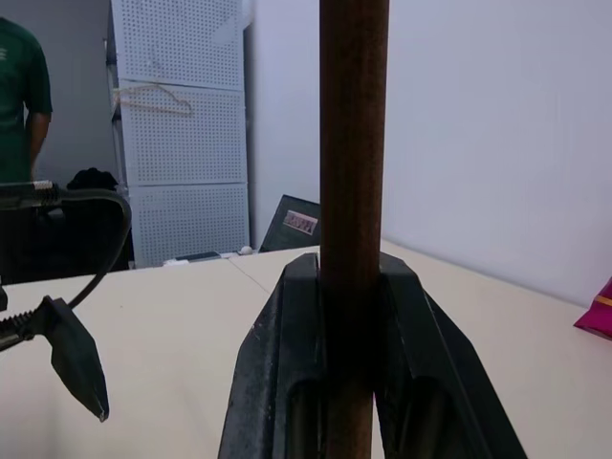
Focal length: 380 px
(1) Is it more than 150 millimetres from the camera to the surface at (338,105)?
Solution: No
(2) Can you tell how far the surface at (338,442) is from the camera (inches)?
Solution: 3.3
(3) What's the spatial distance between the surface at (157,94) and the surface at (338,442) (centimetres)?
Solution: 131.3
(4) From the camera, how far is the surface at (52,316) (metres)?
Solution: 0.211
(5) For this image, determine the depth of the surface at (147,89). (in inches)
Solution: 47.0
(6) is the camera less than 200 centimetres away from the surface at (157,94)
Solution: Yes
